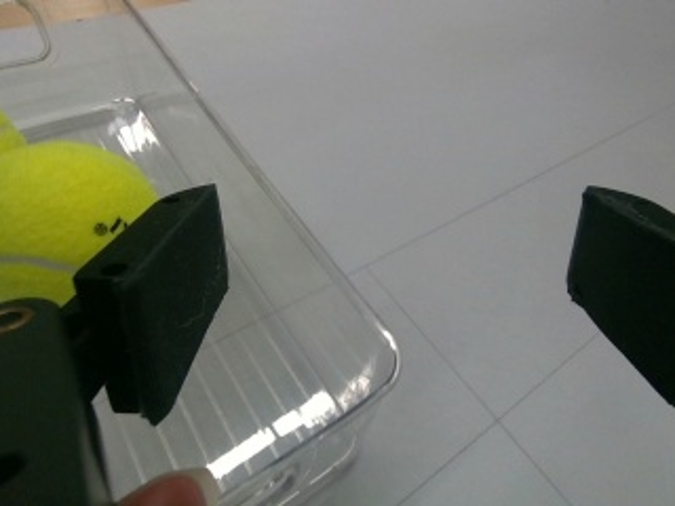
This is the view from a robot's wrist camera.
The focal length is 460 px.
true distance point column 509, row 334 to point column 652, row 319 = 13.3 cm.
camera range to point column 507, row 222 = 25.2 cm.
depth at point column 351, row 68 = 33.9 cm.
point column 640, row 152 to point column 237, row 370 depth separation = 12.0 cm.
estimated depth of point column 509, row 334 = 20.6 cm.
point column 507, row 222 ↔ point column 237, row 370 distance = 16.4 cm.
point column 652, row 319 distance from viewpoint = 7.8 cm.
estimated depth of point column 361, row 199 = 25.3 cm.
